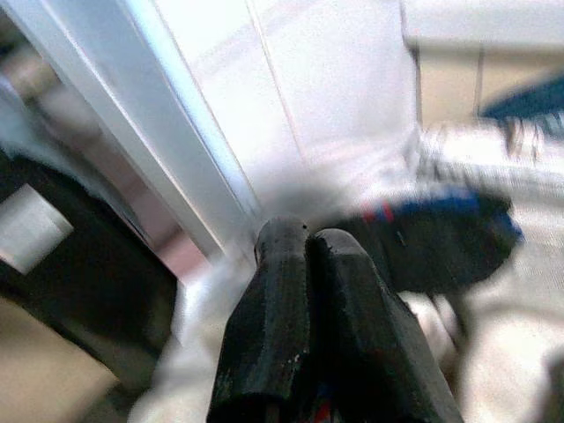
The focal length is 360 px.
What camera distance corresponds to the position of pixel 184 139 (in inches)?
9.92

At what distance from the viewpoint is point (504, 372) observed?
0.453 ft

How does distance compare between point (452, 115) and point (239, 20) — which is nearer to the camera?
point (239, 20)

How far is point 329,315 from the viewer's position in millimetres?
64

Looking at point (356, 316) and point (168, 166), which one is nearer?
point (356, 316)

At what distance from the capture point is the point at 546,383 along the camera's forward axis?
0.429 feet

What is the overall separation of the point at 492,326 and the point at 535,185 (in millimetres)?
63

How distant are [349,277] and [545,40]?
28.4 centimetres

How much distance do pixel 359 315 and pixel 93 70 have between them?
293 millimetres

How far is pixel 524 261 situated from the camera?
0.158 m

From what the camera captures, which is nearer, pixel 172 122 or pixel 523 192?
pixel 523 192

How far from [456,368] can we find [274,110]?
199 millimetres

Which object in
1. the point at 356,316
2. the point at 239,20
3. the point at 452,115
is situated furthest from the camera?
the point at 452,115

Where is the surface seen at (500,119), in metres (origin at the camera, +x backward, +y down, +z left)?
(-0.199, -0.050, -0.122)

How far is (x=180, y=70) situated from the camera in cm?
20.8

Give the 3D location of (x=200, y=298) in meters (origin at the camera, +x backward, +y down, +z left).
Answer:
(-0.201, 0.051, 0.046)

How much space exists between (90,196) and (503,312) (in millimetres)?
427

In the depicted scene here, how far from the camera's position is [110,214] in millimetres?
452

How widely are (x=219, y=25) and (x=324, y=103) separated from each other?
0.381ft

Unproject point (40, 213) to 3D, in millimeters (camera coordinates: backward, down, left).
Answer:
(-378, 6, 259)

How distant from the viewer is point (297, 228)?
8.9 cm

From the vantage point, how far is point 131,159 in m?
0.349

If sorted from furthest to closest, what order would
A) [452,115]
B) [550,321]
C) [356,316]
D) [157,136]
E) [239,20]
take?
[452,115]
[157,136]
[239,20]
[550,321]
[356,316]
